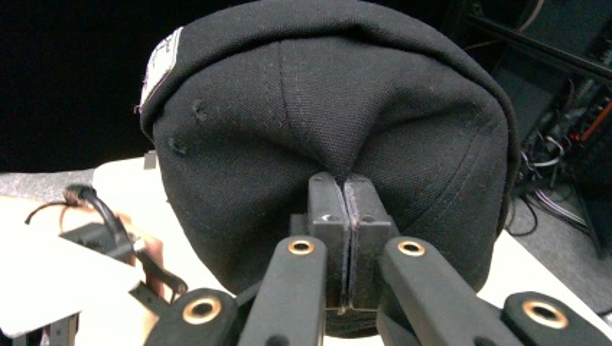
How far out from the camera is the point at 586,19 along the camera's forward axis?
112.3 centimetres

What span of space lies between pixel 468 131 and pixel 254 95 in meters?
0.076

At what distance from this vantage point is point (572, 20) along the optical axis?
1.149 m

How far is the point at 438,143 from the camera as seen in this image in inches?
4.38

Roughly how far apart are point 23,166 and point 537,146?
212.1cm

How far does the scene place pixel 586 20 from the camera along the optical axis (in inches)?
44.27

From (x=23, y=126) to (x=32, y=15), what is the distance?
1.204 ft

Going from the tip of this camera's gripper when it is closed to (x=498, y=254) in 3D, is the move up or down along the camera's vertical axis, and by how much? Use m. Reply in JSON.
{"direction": "down", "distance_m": 0.116}

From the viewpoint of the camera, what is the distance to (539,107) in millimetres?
1288

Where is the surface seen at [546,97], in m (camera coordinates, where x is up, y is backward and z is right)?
(0.305, -1.255, 0.971)

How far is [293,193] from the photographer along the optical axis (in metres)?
0.112

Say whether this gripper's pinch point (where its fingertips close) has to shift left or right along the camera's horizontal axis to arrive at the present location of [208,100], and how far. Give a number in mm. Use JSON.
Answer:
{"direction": "left", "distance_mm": 41}

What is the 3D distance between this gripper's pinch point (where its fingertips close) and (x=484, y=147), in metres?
0.058

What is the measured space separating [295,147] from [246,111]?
1.9cm

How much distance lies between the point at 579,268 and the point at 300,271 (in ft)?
5.886

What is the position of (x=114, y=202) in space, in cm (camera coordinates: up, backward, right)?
(-4.5, -47.4, -29.0)

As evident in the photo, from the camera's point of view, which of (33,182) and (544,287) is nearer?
(544,287)

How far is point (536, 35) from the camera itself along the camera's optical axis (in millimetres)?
1237

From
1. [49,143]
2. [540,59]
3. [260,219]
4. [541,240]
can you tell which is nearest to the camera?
[260,219]

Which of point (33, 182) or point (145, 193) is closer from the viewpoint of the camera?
point (145, 193)

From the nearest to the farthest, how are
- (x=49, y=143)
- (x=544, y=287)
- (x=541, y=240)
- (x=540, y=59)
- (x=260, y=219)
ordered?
1. (x=260, y=219)
2. (x=544, y=287)
3. (x=49, y=143)
4. (x=540, y=59)
5. (x=541, y=240)

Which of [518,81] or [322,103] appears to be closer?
[322,103]

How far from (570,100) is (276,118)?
1646 mm

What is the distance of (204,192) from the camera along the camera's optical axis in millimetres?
121

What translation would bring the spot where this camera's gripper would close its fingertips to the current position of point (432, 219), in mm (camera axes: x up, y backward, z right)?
(-10, 0, 37)

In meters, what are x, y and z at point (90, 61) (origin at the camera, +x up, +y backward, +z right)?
(0.343, -0.955, -0.660)

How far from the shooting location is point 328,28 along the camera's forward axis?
10.4 cm
